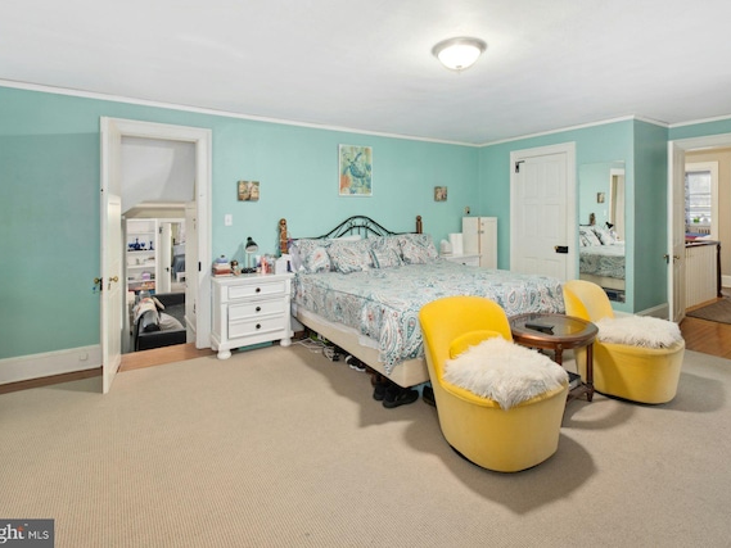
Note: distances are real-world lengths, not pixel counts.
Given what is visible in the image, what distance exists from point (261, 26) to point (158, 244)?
7.28 metres

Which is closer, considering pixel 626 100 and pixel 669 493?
pixel 669 493

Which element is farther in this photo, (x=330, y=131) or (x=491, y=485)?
(x=330, y=131)

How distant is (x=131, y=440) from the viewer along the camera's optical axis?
2.70 meters

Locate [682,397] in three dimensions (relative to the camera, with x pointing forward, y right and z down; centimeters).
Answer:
(314, 241, 93)

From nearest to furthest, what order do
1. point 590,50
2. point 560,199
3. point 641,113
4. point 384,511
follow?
point 384,511
point 590,50
point 641,113
point 560,199

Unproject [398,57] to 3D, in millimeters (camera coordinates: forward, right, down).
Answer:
(3041, 243, -1566)

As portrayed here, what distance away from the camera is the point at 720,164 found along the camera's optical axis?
24.8 feet

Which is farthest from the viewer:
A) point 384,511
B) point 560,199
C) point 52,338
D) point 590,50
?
point 560,199

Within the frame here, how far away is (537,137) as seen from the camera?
18.9 feet

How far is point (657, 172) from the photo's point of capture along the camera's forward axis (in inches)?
204

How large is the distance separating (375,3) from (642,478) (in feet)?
9.55

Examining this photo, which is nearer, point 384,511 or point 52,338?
point 384,511

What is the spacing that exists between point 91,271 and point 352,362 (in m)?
2.59

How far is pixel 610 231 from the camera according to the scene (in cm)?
521

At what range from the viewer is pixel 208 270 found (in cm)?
458

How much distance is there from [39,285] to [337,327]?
267 cm

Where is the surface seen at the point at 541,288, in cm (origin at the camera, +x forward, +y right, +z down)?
(382, 161, 13)

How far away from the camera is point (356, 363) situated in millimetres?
3969

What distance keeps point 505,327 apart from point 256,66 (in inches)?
105

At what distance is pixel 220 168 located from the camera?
4.61 meters

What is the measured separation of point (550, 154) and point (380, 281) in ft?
10.8

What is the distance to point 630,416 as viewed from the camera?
9.35 feet
